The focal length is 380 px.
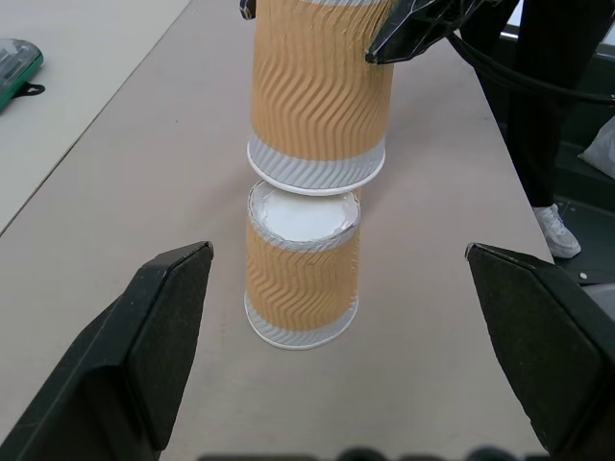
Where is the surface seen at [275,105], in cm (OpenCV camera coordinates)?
(-1.2, -4.9, 14.5)

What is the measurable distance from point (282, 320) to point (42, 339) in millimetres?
137

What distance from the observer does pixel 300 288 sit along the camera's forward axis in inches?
6.89

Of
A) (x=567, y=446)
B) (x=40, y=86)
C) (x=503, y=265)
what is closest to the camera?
(x=567, y=446)

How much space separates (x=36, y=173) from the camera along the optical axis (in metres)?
0.298

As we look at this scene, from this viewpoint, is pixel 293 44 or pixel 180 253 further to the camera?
pixel 293 44

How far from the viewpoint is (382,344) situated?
0.701 feet

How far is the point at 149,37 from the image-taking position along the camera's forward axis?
18.29 inches

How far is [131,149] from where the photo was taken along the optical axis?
32.2cm

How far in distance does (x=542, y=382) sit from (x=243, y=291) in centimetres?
18.2

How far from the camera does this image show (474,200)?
0.295 metres

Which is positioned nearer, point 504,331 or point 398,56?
point 504,331

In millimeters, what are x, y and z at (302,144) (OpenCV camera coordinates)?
(-2, -35, 150)

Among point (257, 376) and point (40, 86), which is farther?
point (40, 86)

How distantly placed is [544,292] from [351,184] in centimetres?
10.1

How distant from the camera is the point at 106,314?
64mm

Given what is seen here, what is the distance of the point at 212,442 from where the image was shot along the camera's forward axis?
17.9 centimetres

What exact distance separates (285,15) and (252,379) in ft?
0.553

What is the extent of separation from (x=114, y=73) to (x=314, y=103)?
36.2 centimetres

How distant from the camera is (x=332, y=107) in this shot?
0.459ft

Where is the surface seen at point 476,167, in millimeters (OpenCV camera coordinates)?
(145, -56, 322)

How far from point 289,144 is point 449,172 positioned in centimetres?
20.7

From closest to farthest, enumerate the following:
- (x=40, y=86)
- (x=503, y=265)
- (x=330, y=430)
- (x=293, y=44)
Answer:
(x=503, y=265)
(x=293, y=44)
(x=330, y=430)
(x=40, y=86)
